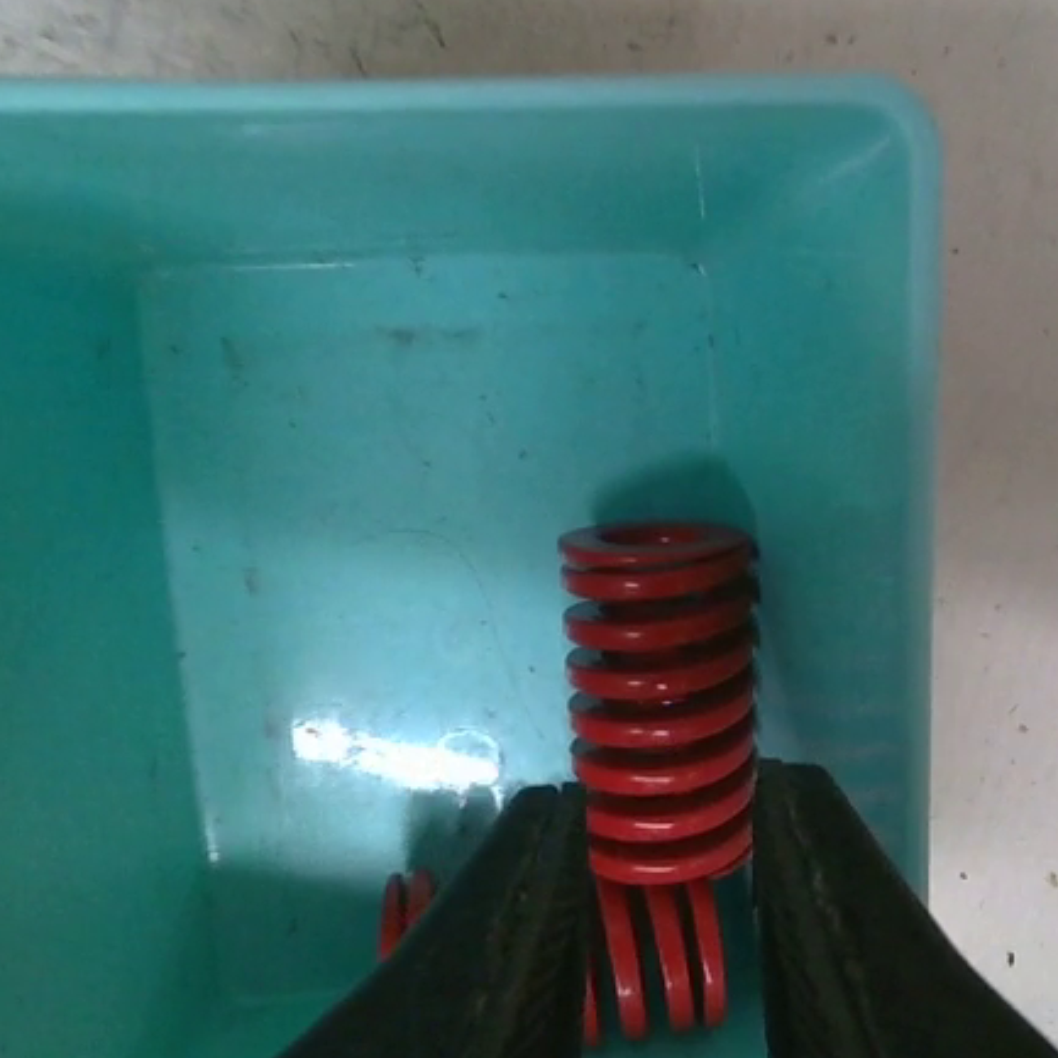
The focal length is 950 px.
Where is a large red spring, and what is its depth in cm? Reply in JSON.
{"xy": [663, 678], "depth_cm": 12.7}
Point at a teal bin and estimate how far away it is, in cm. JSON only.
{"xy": [260, 377], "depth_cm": 14.8}
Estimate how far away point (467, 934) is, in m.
0.061
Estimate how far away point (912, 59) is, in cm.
15.8
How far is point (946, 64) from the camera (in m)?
0.159
